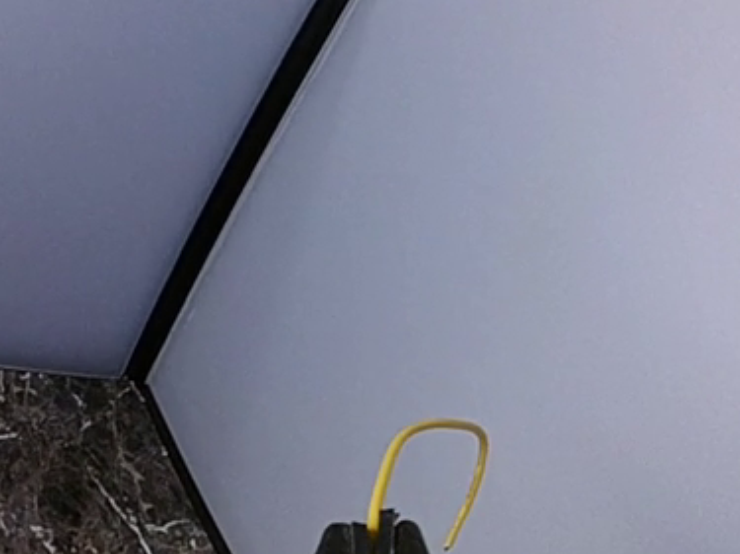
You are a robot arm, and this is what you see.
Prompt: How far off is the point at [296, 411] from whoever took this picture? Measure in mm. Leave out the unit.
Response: 828

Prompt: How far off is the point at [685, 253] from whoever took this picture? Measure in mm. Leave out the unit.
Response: 529

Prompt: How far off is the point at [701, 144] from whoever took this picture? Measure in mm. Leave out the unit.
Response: 527

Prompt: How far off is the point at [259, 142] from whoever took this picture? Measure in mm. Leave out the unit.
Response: 944

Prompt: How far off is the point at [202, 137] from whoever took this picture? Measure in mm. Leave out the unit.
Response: 915

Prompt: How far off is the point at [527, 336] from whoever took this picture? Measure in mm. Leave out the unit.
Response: 626

